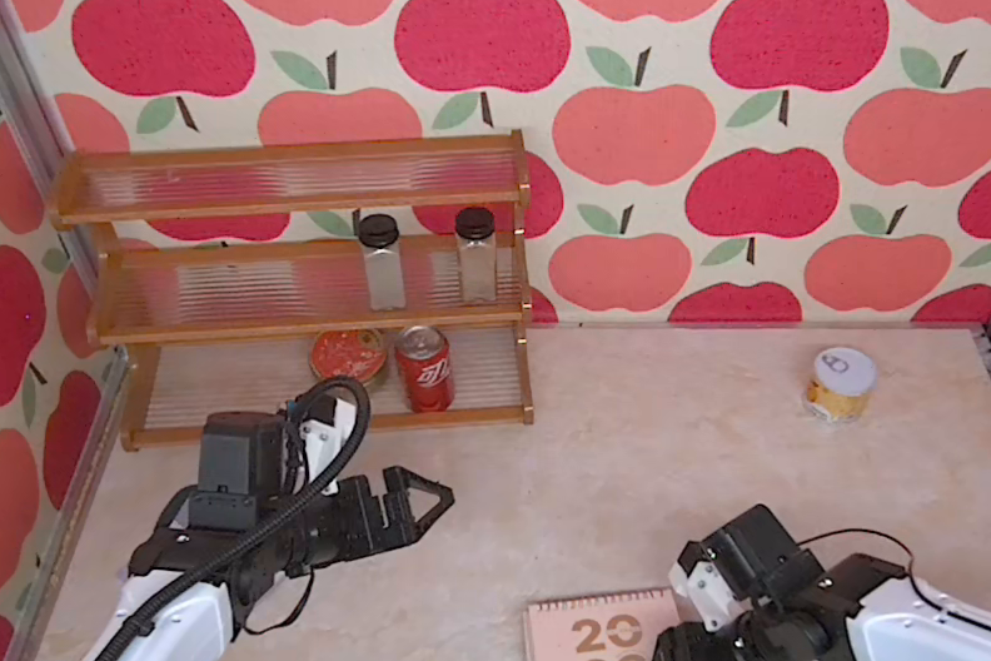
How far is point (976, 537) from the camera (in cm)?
102.4
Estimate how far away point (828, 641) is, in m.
0.645
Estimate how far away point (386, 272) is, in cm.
99.2
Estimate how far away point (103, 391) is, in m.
1.226
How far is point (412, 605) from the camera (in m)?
0.976
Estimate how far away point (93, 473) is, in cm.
114.0
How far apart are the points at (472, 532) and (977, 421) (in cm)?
64.6
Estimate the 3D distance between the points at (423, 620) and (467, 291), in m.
0.364
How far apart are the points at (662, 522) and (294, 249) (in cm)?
56.6
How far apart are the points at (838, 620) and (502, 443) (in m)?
0.553
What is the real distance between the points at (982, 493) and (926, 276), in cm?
30.9
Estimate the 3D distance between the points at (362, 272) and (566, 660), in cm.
46.0
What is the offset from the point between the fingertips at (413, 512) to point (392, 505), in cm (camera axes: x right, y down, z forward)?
-0.6, -1.7, -9.9
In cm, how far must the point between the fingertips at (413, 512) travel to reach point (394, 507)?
10.3
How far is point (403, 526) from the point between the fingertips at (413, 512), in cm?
10.6
